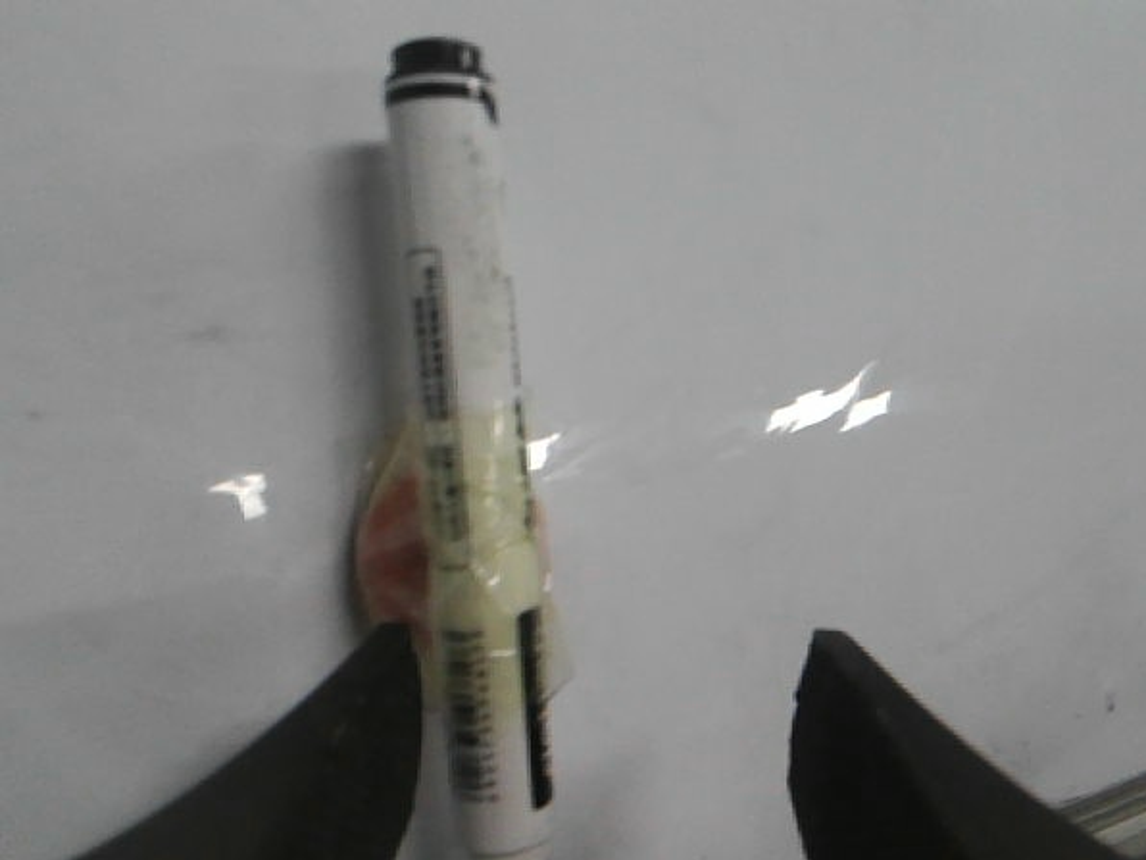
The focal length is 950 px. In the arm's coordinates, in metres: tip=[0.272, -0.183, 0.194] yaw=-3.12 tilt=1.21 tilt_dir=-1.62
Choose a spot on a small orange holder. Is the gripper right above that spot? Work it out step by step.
Small orange holder: pixel (391, 551)
Spot straight below the gripper: (570, 791)
Error right in the image: about -0.031 m
Error up in the image: about 0.021 m
Image right, in the arm's axes = (cos(yaw), sin(yaw)) = (cos(-3.12), sin(-3.12)) = (-1.000, -0.022)
Image up, in the arm's axes = (-sin(yaw), cos(yaw)) = (0.022, -1.000)
Move = error right * image right + error up * image up = -0.031 * (-1.000, -0.022) + 0.021 * (0.022, -1.000) = (0.031, -0.020) m
Goal = tip + move = (0.272, -0.183) + (0.031, -0.020) = (0.303, -0.203) m
Length of the move = sqrt(0.031^2 + (-0.020)^2) = 0.037 m
Lined up (within 0.02 m)? 0.037 >= 0.02, so no
